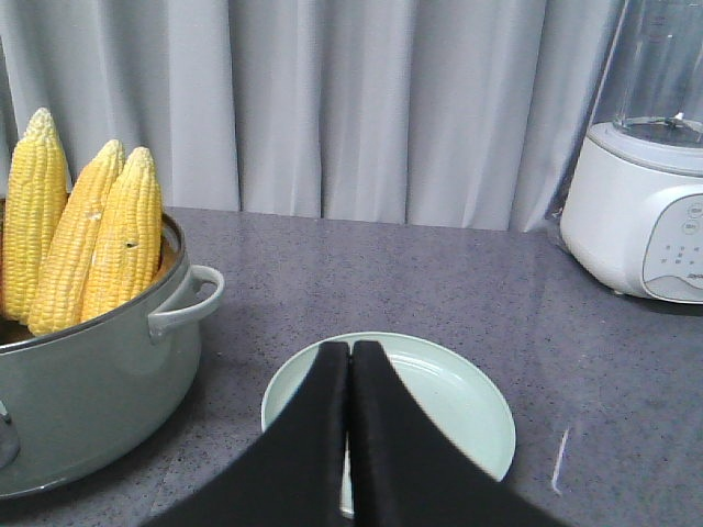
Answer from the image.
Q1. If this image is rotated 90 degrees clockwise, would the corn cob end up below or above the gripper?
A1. Above

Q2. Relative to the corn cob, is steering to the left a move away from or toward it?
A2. Toward

